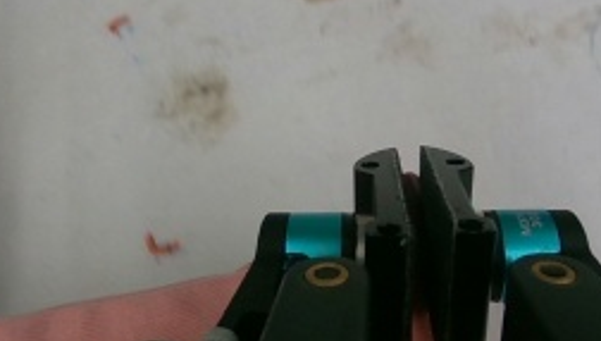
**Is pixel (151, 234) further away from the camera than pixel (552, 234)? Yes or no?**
Yes.

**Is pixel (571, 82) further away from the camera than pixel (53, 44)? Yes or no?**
No.

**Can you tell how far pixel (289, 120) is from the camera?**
176 mm.

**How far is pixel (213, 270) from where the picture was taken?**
153 mm.

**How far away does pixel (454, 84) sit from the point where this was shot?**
173 mm.

